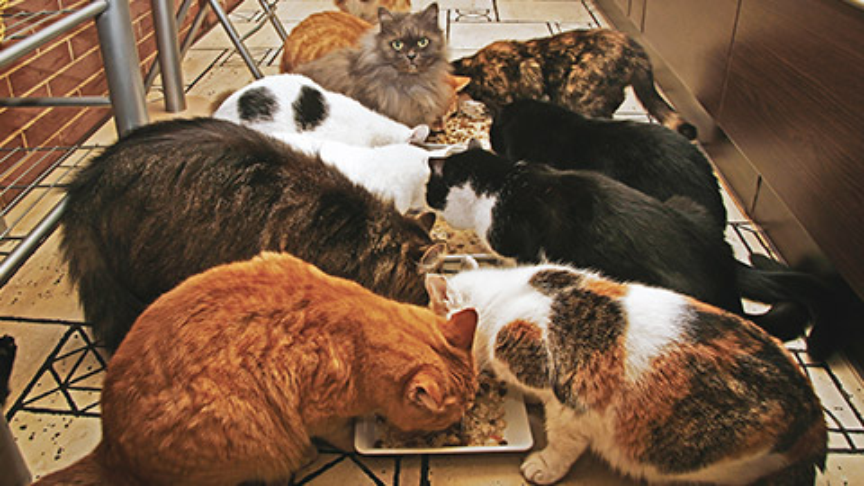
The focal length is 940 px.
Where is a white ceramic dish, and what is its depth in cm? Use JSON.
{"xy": [510, 434], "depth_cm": 107.6}
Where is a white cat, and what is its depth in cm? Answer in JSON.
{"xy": [312, 114], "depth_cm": 149.5}
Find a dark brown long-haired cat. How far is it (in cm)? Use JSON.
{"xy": [224, 220], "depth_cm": 110.6}
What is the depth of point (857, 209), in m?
1.18
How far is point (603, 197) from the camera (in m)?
1.16
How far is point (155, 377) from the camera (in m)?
0.92
